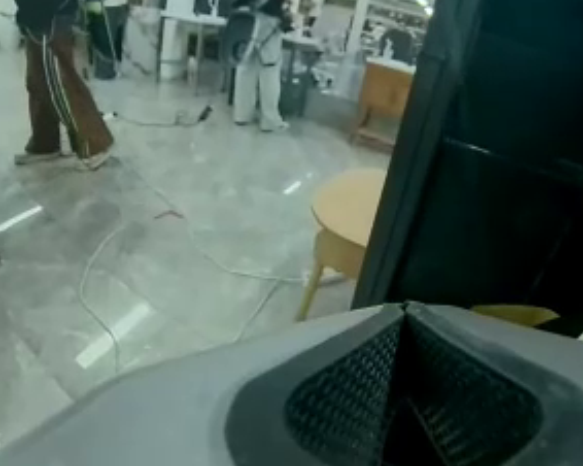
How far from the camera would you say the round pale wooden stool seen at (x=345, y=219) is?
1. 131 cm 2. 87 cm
2. 87 cm
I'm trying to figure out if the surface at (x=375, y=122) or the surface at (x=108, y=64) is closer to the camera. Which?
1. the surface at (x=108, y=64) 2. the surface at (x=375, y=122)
2. the surface at (x=375, y=122)
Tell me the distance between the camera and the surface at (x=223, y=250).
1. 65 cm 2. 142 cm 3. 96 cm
2. 142 cm
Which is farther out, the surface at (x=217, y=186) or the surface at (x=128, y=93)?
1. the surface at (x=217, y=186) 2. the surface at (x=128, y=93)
2. the surface at (x=128, y=93)
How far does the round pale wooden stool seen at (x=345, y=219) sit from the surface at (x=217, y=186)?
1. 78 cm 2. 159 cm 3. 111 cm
3. 111 cm
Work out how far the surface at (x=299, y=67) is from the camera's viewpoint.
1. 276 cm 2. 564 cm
1. 276 cm
